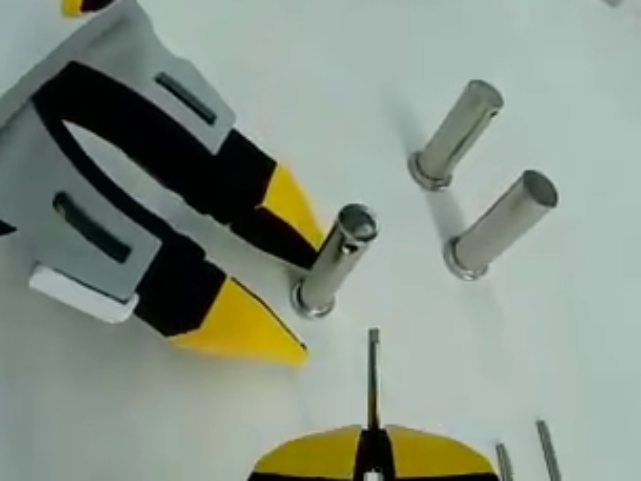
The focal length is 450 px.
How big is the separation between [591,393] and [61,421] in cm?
25.2

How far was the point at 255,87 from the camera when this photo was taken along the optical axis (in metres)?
0.244

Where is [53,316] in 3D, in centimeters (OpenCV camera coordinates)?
(-10.7, 3.0, 15.4)

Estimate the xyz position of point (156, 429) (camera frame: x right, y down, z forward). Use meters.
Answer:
(-0.061, 0.069, 0.145)

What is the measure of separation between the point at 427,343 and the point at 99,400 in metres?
0.140

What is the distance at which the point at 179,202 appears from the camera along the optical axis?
0.195 metres

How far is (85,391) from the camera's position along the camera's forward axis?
0.472 ft

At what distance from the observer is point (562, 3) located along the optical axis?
20.33 inches

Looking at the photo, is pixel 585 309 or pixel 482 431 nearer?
pixel 482 431

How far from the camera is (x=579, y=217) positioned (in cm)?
26.7

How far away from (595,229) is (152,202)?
276 mm

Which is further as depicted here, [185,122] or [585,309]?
[585,309]

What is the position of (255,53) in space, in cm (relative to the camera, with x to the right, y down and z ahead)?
(-4.2, -11.6, 26.0)

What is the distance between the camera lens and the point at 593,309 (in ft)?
0.754

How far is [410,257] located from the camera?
0.213 m

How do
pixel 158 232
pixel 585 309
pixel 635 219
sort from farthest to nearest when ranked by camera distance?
pixel 635 219
pixel 585 309
pixel 158 232

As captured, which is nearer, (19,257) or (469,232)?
(19,257)

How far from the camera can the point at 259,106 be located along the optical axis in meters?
0.237

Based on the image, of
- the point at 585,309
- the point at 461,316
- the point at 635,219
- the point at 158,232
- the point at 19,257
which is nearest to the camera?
the point at 158,232

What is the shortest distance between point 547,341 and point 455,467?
155 millimetres

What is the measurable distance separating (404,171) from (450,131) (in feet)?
0.129

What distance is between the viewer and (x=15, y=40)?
0.066m

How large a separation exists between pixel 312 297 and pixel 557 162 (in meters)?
0.227
